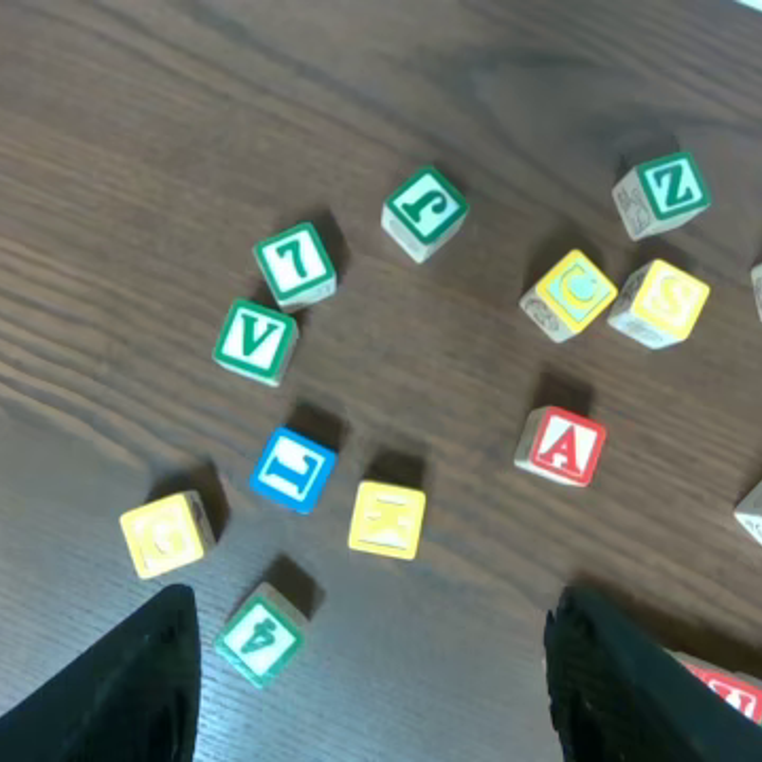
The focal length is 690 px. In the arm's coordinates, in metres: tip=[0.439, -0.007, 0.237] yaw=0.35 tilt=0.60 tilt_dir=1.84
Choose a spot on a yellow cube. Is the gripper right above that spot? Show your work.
Yellow cube: pixel (390, 506)
Spot straight below the gripper: (336, 519)
Gap right in the image ~ 0.023 m
Gap up in the image ~ 0.008 m
Image right, in the arm's axes = (cos(yaw), sin(yaw)) = (cos(0.35), sin(0.35)) = (0.939, 0.343)
Image up, in the arm's axes = (-sin(yaw), cos(yaw)) = (-0.343, 0.939)
Move = gap right * image right + gap up * image up = 0.023 * (0.939, 0.343) + 0.008 * (-0.343, 0.939) = (0.019, 0.015) m
New position = tip + move = (0.439, -0.007) + (0.019, 0.015) = (0.458, 0.008) m
Distance to move = sqrt(0.019**2 + 0.015**2) = 0.024 m
Lined up (within 0.02 m)? 0.024 >= 0.02, so no
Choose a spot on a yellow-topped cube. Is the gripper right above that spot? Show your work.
Yellow-topped cube: pixel (663, 299)
Spot straight below the gripper: (336, 519)
Gap right in the image ~ 0.151 m
Gap up in the image ~ 0.105 m
Image right, in the arm's axes = (cos(yaw), sin(yaw)) = (cos(0.35), sin(0.35)) = (0.939, 0.343)
Image up, in the arm's axes = (-sin(yaw), cos(yaw)) = (-0.343, 0.939)
Move = gap right * image right + gap up * image up = 0.151 * (0.939, 0.343) + 0.105 * (-0.343, 0.939) = (0.106, 0.150) m
New position = tip + move = (0.439, -0.007) + (0.106, 0.150) = (0.545, 0.143) m
Distance to move = sqrt(0.106**2 + 0.150**2) = 0.184 m
Lined up (within 0.02 m)? 0.184 >= 0.02, so no
